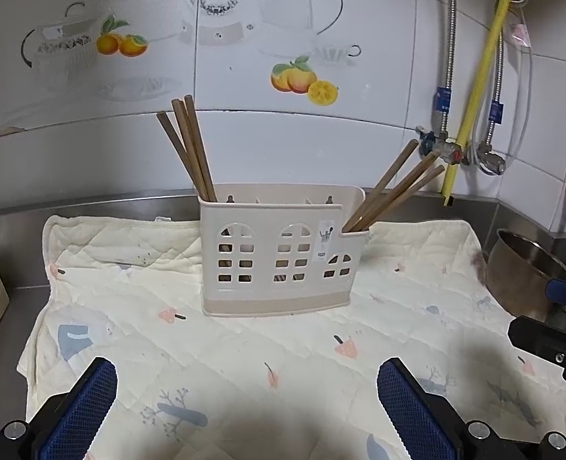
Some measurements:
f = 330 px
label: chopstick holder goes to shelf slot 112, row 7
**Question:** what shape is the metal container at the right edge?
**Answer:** it's round, like a bowl or pot with an open top.

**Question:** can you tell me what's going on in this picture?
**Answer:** a cream plastic holder with wooden chopsticks in it sits on a quilted printed cloth in front of a tiled wall, with gripper parts showing at the bottom and right.

**Question:** How far do you reckon the cream utensil holder at pixel 281,256 is from the quilted printed cloth at pixel 244,403, in millimeters? No need to be exact.
**Answer:** 158 mm

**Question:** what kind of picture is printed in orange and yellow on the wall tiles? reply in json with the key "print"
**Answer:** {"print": "fruit"}

**Question:** Point 333,357 — depth, in millimeters? No need to be exact.
**Answer:** 325 mm

**Question:** Point 237,286 from point 192,366, distance, in millimeters? No need to be exact.
**Answer:** 103 mm

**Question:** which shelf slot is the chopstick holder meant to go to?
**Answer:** it's meant to go to shelf slot 112.

**Question:** Determine whether the quilted printed cloth at pixel 244,403 or the cream utensil holder at pixel 281,256 is closer to the camera.
**Answer:** the quilted printed cloth

